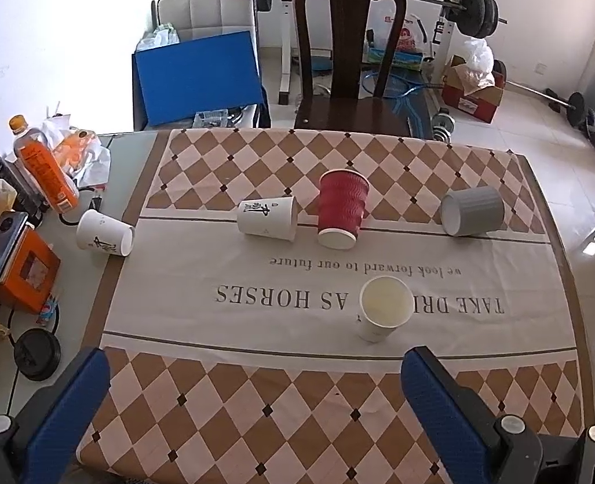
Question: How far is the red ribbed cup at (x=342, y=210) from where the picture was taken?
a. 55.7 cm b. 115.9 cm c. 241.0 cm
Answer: a. 55.7 cm

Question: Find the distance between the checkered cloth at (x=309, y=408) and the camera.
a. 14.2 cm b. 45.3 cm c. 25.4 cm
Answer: b. 45.3 cm

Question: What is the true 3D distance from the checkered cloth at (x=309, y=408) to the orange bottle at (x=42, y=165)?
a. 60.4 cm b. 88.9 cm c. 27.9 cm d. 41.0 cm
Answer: a. 60.4 cm

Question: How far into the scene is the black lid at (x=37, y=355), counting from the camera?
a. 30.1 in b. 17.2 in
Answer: b. 17.2 in

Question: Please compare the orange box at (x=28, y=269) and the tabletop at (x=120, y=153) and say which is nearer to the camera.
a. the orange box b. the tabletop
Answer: a. the orange box

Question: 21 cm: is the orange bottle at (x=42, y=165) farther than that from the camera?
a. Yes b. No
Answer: a. Yes

